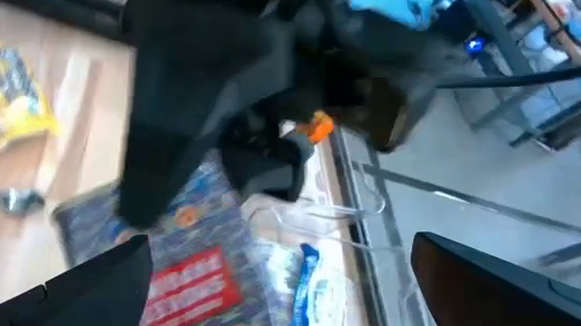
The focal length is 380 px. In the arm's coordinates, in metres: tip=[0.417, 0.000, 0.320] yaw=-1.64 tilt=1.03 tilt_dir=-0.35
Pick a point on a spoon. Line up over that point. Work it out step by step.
Spoon: at (19, 202)
Spot straight below the gripper: (261, 280)
Error right in the image: about -0.139 m
Error up in the image: about 0.164 m
Image right, in the arm's axes = (cos(yaw), sin(yaw)) = (cos(-1.64), sin(-1.64)) = (-0.069, -0.998)
Image up, in the arm's axes = (-sin(yaw), cos(yaw)) = (0.998, -0.069)
Move = error right * image right + error up * image up = -0.139 * (-0.069, -0.998) + 0.164 * (0.998, -0.069) = (0.173, 0.127) m
New position = tip + move = (0.417, 0.000) + (0.173, 0.127) = (0.590, 0.127) m
Distance to move = sqrt(0.173^2 + 0.127^2) = 0.215 m
Lined up before the move (within 0.02 m)? 0.215 >= 0.02, so no
